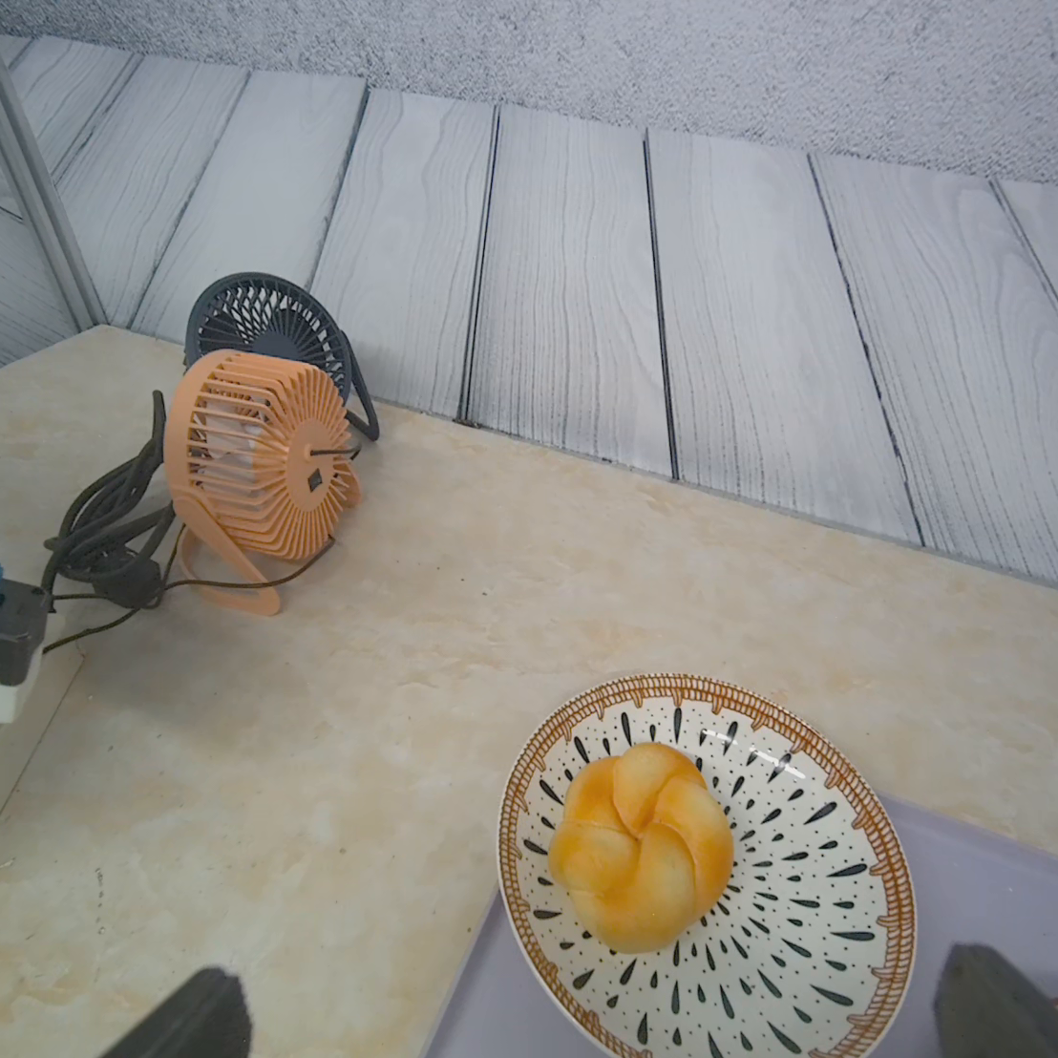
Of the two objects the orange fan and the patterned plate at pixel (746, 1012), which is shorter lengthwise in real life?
The orange fan
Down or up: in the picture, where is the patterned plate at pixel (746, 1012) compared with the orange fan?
Down
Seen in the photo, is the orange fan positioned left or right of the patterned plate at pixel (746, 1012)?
Left
